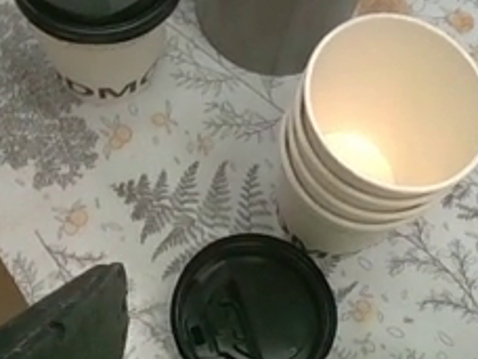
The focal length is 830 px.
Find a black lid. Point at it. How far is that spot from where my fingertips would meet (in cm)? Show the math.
Where the fingertips would meet: pixel (305, 283), depth ≈ 14.9 cm
Black lid: pixel (254, 303), depth ≈ 46.9 cm
Forward = object depth − fingertip depth = 46.9 − 14.9 = 32.0 cm
Right of the fingertips ≈ -3.2 cm
Down from the fingertips ≈ 5.3 cm
Straight-line distance = √(forward² + right² + down²) = √(32.0² + (-3.2)² + 5.3²) = 32.6 cm
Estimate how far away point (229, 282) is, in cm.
47.0
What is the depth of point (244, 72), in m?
0.54
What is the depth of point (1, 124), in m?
0.50
